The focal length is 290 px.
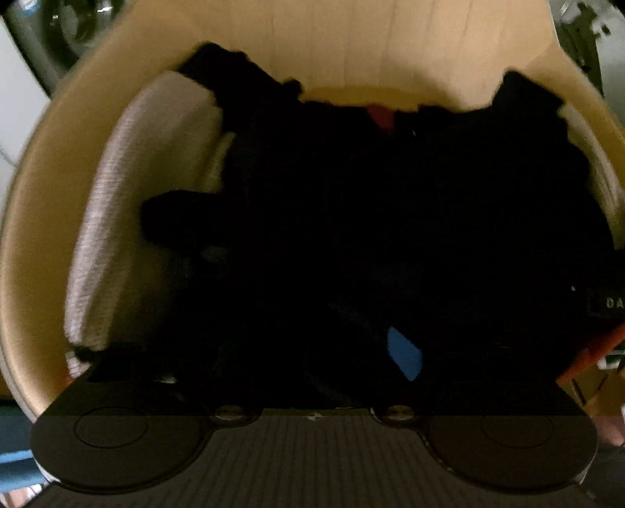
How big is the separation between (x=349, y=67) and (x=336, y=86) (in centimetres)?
3.0

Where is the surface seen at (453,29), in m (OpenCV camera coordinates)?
(0.171, -0.282, 0.243)

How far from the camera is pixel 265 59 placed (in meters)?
0.27

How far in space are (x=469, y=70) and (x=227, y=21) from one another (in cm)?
30.1

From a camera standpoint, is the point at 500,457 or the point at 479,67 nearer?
the point at 500,457

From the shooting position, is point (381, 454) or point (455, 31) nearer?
point (381, 454)

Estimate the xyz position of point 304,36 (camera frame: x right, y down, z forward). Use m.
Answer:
(-0.011, -0.251, 0.258)

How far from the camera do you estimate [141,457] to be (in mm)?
39

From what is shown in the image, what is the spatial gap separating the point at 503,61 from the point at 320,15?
242 millimetres

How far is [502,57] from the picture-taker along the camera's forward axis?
0.25 metres

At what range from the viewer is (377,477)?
0.04 m

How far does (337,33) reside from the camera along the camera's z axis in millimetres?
260

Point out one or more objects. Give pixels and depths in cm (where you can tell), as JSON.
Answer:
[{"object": "white ribbed knit", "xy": [129, 203]}, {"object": "tan chair", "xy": [352, 43], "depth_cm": 27.2}, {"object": "black garment", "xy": [391, 219]}]

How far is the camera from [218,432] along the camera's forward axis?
0.05m

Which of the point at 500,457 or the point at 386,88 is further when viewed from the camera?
the point at 386,88

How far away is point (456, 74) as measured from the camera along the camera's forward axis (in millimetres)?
291

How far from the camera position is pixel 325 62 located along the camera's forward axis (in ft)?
0.95

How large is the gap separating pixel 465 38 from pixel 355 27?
0.14 metres
